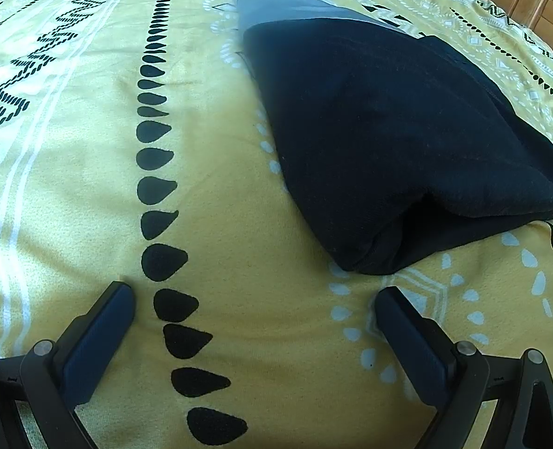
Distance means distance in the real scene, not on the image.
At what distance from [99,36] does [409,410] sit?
355 millimetres

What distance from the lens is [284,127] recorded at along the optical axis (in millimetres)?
140

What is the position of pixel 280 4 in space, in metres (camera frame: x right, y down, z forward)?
(0.008, -0.221, 0.230)

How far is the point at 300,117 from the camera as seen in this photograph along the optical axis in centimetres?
13.5

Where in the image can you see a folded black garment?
[390, 132]

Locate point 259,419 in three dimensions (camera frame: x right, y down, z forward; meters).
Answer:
(-0.004, 0.063, 0.078)

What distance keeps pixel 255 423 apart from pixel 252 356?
0.078ft

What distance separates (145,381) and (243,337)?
0.121 ft

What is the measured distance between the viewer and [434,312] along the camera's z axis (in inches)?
4.23

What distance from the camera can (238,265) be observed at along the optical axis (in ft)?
0.348

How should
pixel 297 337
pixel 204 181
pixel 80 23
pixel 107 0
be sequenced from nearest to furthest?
1. pixel 297 337
2. pixel 204 181
3. pixel 80 23
4. pixel 107 0

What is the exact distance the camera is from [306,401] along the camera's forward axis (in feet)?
0.273

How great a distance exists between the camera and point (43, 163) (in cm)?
11.0

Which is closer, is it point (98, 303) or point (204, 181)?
point (98, 303)

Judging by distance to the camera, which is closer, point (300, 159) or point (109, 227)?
point (109, 227)

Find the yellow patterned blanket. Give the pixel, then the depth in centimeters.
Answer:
(81,174), 11.3 centimeters

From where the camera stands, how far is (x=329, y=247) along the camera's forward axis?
4.11 inches

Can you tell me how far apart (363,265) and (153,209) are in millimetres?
87

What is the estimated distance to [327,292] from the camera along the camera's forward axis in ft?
0.349
